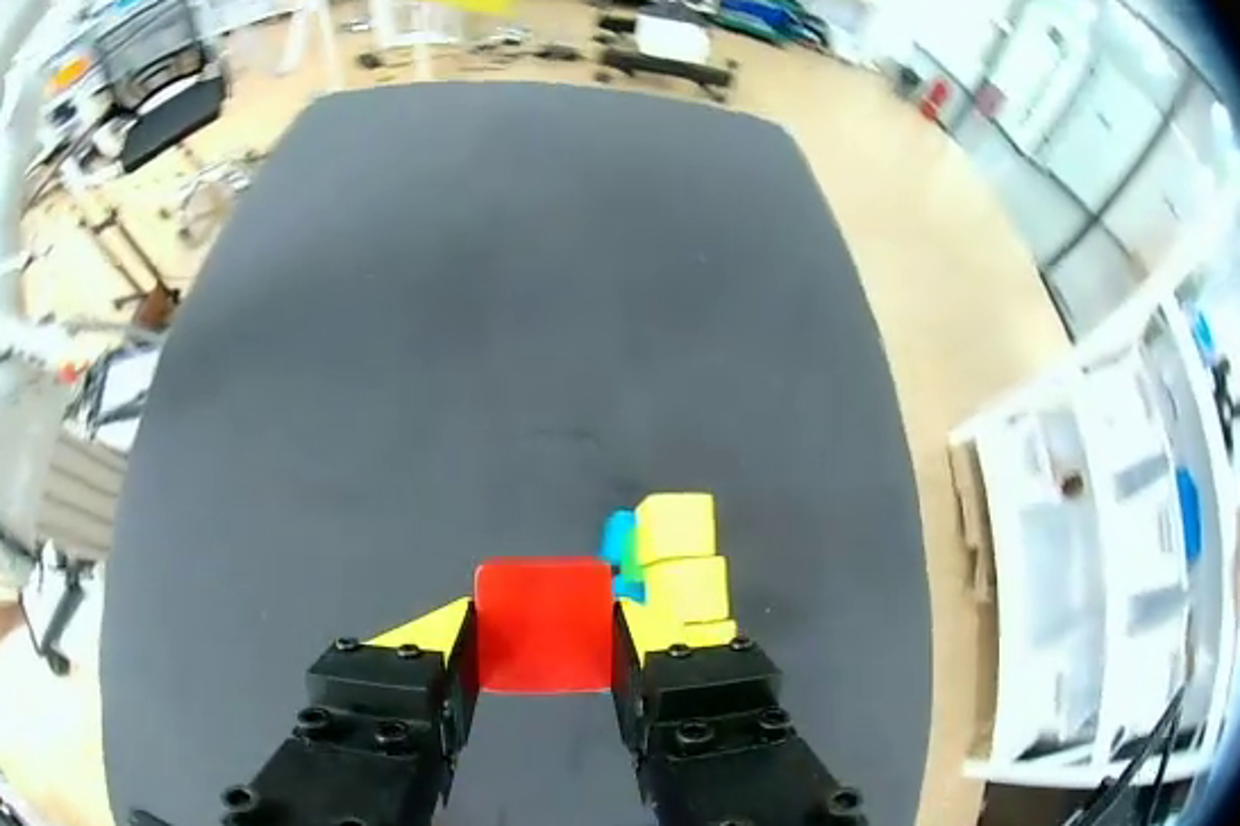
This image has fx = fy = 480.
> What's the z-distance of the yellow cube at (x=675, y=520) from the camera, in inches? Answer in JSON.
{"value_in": 8.6}
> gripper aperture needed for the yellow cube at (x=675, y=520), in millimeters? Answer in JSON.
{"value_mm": 37}
